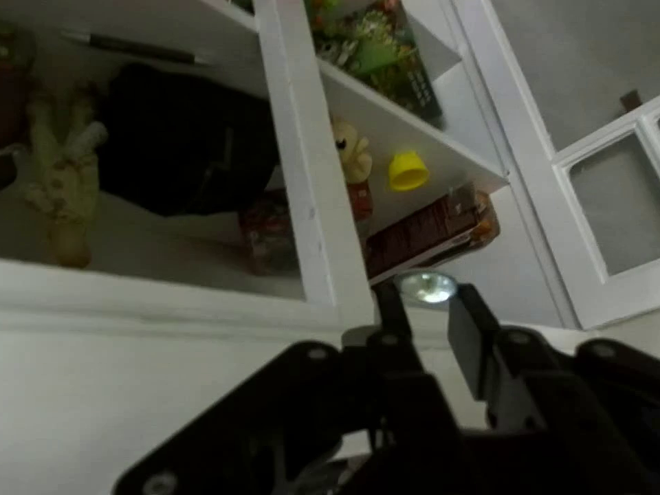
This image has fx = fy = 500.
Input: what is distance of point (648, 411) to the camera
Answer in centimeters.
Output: about 10.9 centimeters
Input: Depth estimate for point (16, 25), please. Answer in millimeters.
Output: about 430 millimeters
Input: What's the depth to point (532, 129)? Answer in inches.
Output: about 31.9 inches
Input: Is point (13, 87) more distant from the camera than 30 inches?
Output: no
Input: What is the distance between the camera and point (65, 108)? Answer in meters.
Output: about 0.511 meters
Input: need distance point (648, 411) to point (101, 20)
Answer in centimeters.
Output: about 48.5 centimeters
